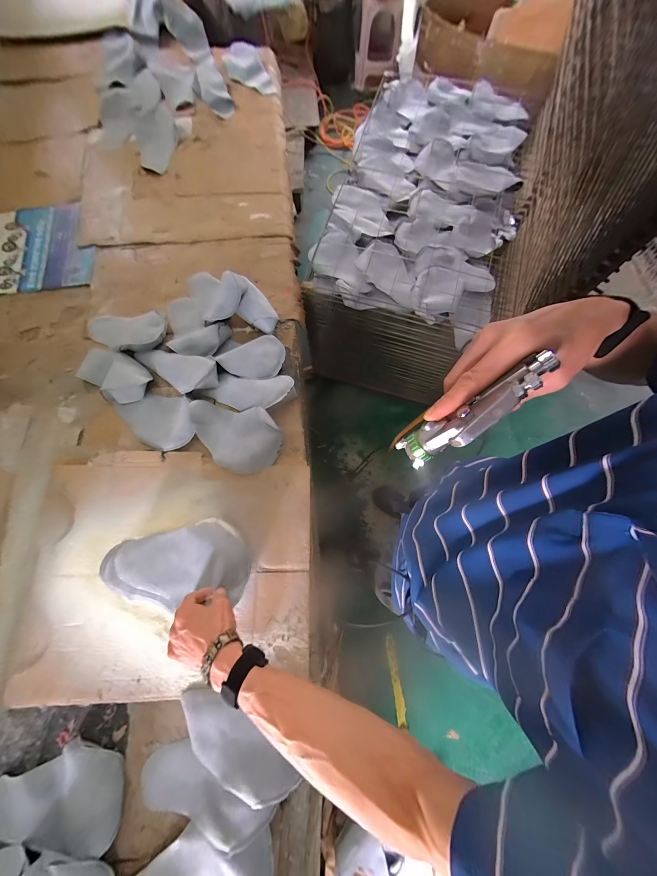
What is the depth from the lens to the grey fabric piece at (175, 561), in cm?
52.9
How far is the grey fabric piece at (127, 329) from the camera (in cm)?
84.7
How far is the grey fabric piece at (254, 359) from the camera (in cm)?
77.5
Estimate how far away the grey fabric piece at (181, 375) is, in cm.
77.9
